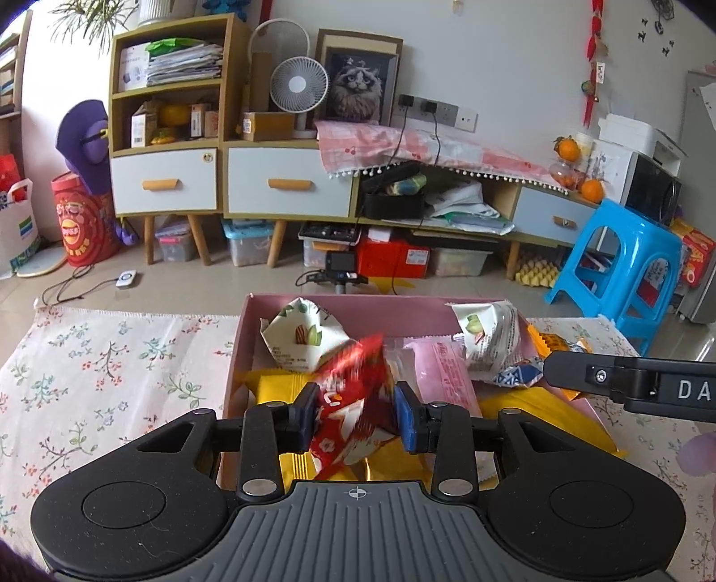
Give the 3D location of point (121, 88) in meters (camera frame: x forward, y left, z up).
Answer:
(0.638, 0.706, 0.655)

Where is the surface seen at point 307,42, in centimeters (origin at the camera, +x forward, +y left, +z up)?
(82.0, 16.7, 86.2)

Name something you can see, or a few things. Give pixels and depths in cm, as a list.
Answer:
- blurry red foil snack packet [351, 403]: 13.0 cm
- pink cardboard box [358, 309]: 28.6 cm
- floral-cloth table [112, 358]: 24.0 cm

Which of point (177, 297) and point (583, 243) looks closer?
point (177, 297)

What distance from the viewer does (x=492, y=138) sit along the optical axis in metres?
1.112

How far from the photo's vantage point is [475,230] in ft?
3.248

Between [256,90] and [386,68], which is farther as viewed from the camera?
[386,68]

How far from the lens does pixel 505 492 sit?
5.5cm

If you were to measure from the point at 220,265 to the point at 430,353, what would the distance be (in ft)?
3.159

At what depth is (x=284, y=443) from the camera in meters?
0.096

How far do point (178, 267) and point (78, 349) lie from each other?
834 millimetres

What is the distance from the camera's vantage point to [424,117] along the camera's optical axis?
1.035m

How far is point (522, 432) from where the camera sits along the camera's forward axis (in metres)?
0.080

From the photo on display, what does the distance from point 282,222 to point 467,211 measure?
0.581 meters

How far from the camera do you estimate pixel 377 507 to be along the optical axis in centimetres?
5.4

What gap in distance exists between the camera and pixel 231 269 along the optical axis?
1019mm

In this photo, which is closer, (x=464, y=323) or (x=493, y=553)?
(x=493, y=553)

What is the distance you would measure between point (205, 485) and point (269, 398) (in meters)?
0.135
